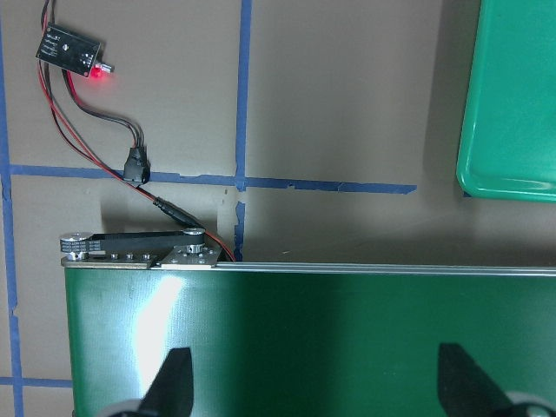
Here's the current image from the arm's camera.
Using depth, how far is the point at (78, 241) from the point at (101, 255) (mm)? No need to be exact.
23 mm.
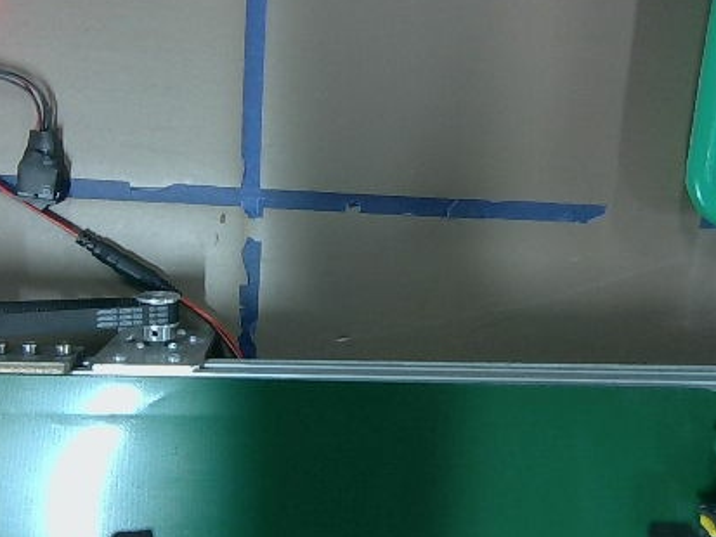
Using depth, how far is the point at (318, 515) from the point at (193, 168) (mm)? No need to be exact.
182 mm.
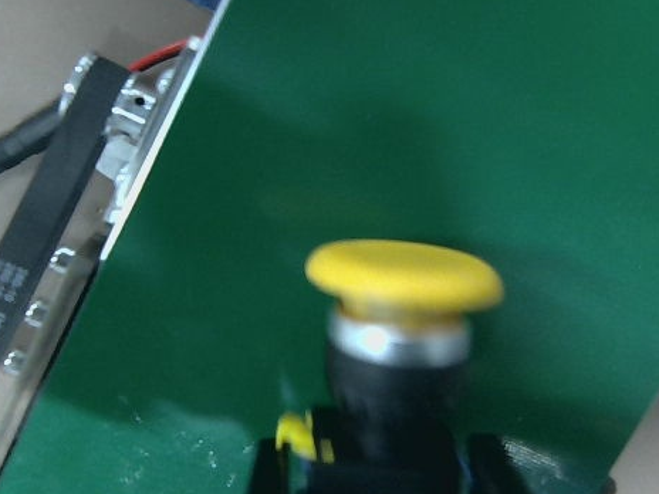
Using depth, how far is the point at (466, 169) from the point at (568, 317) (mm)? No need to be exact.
49 mm.
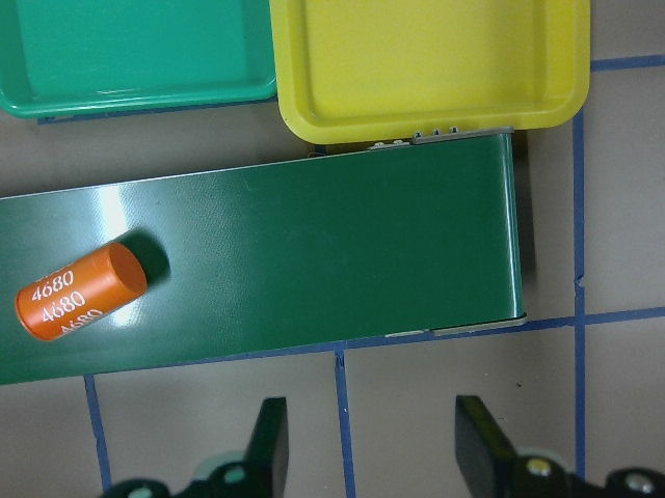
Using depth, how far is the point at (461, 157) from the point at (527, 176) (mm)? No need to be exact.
109 mm.
